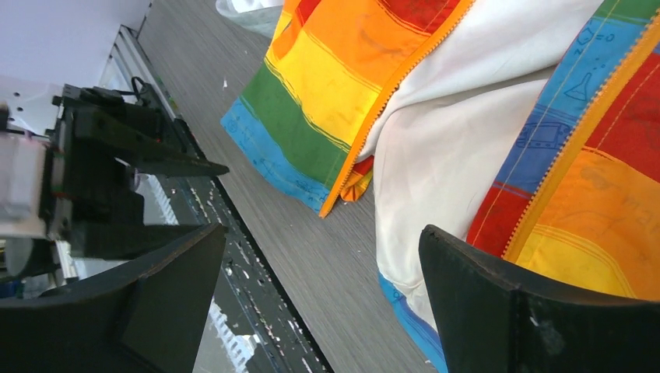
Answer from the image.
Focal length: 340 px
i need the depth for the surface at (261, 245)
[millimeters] 413 mm.
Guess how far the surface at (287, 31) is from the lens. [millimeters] 348 mm.
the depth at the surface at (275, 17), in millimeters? 376 mm.
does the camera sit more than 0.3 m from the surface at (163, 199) Yes.
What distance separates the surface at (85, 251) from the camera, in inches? 8.3 in.
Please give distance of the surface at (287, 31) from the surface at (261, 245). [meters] 0.245 m.
